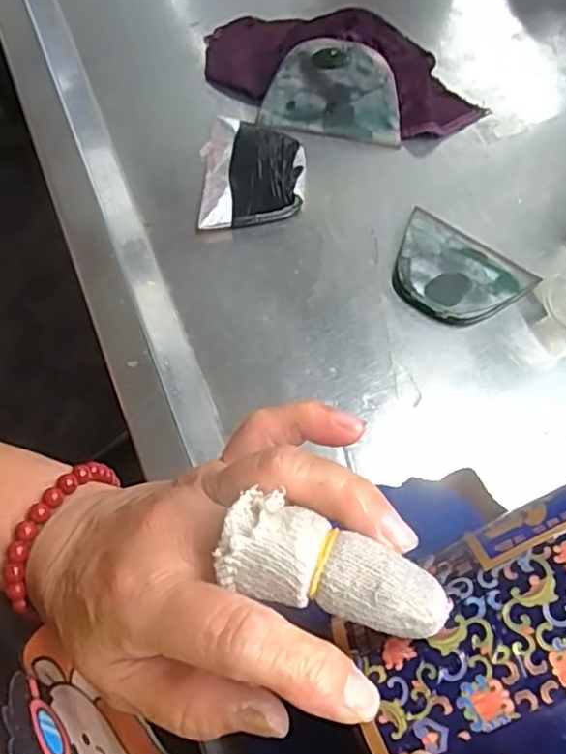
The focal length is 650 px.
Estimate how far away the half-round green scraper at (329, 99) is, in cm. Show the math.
Edges: (256, 118), (400, 118)
Physical size ≈ 9.0 cm
Apparent size = 400 - 256 = 144 px
Depth = focal length * physical size / apparent size = 650 * 9.0 / 144 = 40.6 cm
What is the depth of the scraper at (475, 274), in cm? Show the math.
Edges: (409, 215), (534, 288)
Physical size ≈ 8.3 cm
Apparent size = sqrt((534 - 409)^2 + (288 - 215)^2) = 145 px
Depth = focal length * physical size / apparent size = 650 * 8.3 / 145 = 37.2 cm
